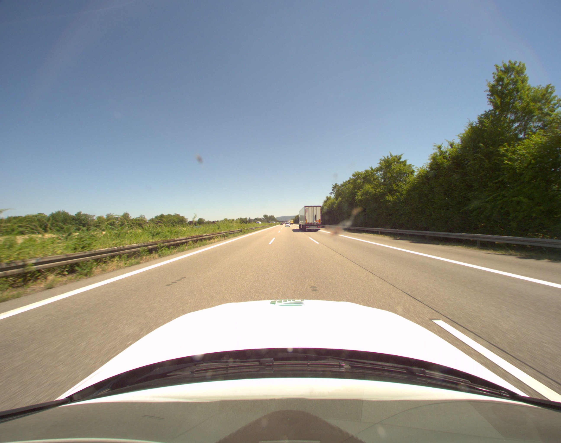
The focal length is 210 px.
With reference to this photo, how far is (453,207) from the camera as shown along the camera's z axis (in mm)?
15447

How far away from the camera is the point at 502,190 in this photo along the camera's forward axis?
12393 mm

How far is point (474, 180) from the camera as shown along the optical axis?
13557 millimetres

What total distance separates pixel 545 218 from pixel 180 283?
639 inches

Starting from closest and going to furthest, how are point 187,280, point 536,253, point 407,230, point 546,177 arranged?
point 187,280
point 536,253
point 546,177
point 407,230

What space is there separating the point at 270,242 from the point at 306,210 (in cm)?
1581

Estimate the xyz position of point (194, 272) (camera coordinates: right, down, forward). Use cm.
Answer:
(-278, 161, 652)

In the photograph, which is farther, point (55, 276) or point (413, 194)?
point (413, 194)

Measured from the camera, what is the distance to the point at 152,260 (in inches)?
348

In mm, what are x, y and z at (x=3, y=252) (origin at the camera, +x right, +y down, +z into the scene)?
(-6513, 732, 4873)

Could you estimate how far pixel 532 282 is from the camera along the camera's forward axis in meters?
4.94

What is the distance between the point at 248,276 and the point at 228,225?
60.7ft

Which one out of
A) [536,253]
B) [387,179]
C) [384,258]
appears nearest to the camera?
[384,258]

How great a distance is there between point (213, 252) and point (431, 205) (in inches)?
692

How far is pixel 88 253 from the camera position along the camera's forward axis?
6.71 meters

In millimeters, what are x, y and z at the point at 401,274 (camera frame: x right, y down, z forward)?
(3330, 1509, 5956)

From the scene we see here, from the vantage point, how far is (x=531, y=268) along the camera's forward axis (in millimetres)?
6314

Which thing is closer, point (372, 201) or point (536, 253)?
point (536, 253)

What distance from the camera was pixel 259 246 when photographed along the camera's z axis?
13.6m

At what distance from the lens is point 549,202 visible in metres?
10.1

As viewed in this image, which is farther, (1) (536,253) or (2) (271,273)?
(1) (536,253)

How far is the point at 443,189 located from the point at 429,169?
332 cm

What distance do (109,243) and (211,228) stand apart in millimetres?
12323
